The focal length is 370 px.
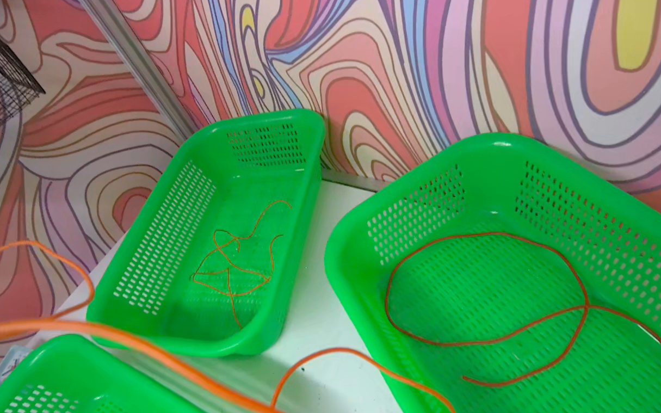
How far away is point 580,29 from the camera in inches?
12.75

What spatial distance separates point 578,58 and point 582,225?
15.0cm

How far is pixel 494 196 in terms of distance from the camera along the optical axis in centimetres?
45.3

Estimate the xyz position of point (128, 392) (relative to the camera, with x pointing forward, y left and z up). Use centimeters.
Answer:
(38.8, 21.9, -19.0)

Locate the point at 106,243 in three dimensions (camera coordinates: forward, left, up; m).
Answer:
(0.743, 0.451, -0.073)

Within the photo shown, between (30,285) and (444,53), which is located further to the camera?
(30,285)

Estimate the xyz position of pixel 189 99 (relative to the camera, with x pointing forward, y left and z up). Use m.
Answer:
(0.759, 0.284, 0.197)

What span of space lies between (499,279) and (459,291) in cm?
4.6

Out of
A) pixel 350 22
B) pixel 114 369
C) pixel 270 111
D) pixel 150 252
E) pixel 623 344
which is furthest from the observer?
pixel 270 111

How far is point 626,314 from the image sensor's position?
34.4cm

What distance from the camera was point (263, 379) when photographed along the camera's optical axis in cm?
42.9

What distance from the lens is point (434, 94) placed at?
447 millimetres

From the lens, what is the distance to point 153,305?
0.525m

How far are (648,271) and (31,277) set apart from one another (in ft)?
2.896

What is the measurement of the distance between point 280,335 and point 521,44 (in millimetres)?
402

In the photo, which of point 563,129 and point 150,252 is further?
point 150,252

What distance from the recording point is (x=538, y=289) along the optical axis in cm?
38.9

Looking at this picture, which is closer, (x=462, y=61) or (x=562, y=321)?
(x=562, y=321)

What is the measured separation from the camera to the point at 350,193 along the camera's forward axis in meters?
0.581

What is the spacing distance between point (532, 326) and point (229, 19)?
53.9 centimetres

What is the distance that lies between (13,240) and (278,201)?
45.1 cm

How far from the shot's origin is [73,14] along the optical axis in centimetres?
64.0

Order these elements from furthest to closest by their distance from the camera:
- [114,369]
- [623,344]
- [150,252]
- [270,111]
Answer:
[270,111] → [150,252] → [114,369] → [623,344]
